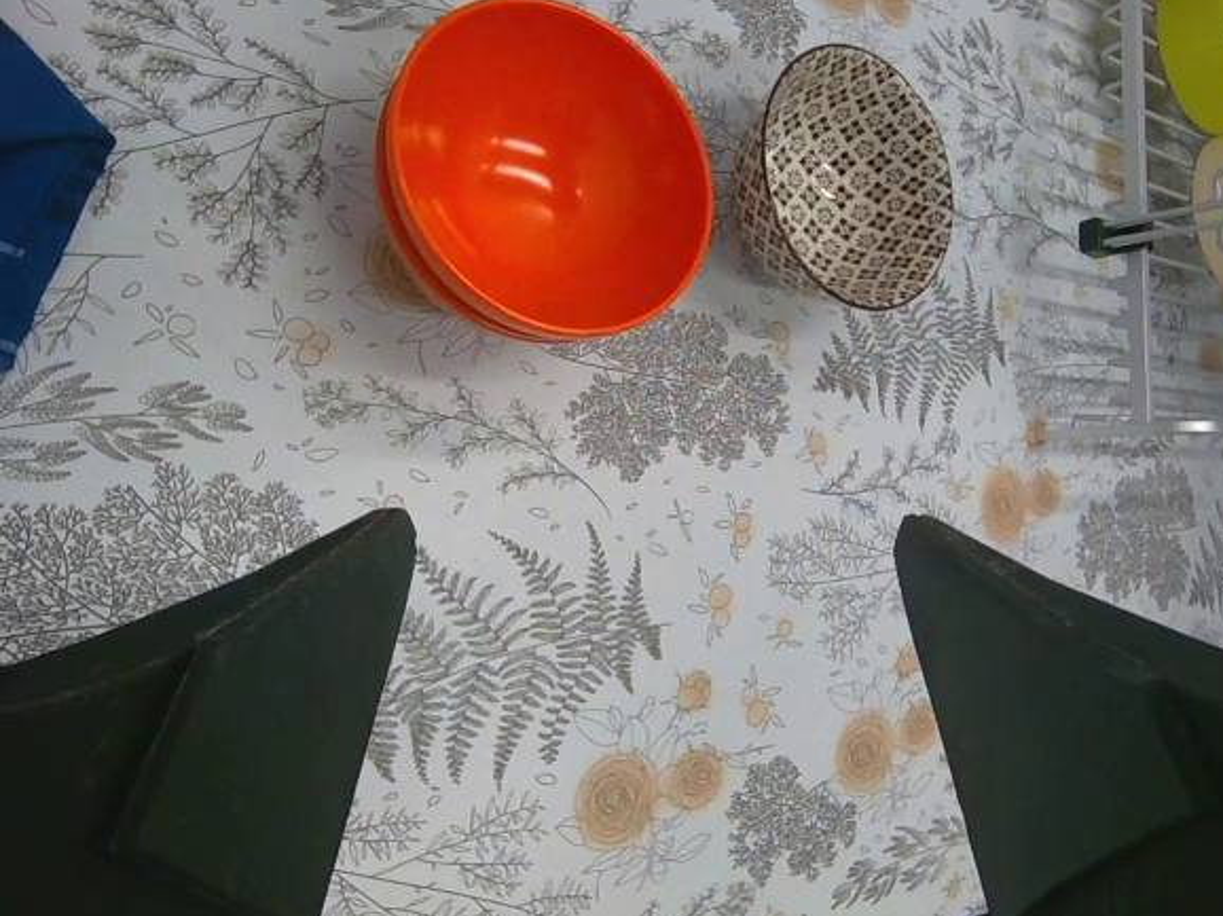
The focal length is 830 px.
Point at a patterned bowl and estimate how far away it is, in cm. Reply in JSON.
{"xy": [843, 199], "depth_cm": 41.6}
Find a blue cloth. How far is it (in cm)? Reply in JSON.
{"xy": [53, 147], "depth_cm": 24.9}
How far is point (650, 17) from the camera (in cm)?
37.9
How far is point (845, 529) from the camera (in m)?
0.429
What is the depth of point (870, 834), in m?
0.430
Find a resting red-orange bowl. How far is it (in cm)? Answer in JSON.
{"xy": [553, 185], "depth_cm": 30.1}
